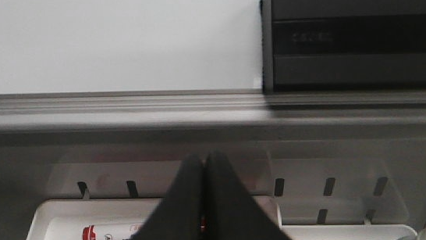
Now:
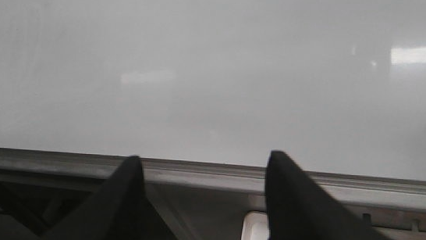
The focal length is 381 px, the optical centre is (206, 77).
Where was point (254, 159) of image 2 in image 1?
[23, 88]
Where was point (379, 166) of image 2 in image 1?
[173, 81]
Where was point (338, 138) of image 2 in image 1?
[128, 50]
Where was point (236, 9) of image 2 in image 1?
out of view
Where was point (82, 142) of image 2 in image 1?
out of view
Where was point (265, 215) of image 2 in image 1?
[65, 202]
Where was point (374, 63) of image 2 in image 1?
out of view
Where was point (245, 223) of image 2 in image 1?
[37, 214]
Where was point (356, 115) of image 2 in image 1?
[149, 19]
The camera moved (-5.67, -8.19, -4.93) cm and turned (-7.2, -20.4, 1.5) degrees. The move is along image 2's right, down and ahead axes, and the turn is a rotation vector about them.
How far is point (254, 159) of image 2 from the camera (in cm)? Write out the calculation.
Match in image 1: (23, 88)
Lens distortion: small
With the camera's turn undone = (23, 88) rotated by (7.2, 20.4, -1.5) degrees = (170, 43)
Shift in y = 43 - 159 = -116 px
Pixels from centre = 43 - 77 = -34 px
Depth = (focal length · move down - pixels from centre · move ahead) / shift = (381 · (-8.19) - (-34) · (-4.93)) / (-116) = (-3120.39 - 167.62) / (-116) = -3288.01 / (-116) = 28.3 cm
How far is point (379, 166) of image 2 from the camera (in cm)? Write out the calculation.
Match in image 1: (173, 81)
Lens distortion: small
With the camera's turn undone = (173, 81) rotated by (7.2, 20.4, -1.5) degrees = (311, 31)
Shift in y = 31 - 166 = -135 px
Pixels from centre = 31 - 77 = -46 px
Depth = (focal length · move down - pixels from centre · move ahead) / shift = (381 · (-8.19) - (-46) · (-4.93)) / (-135) = (-3120.39 - 226.78) / (-135) = -3347.17 / (-135) = 24.8 cm
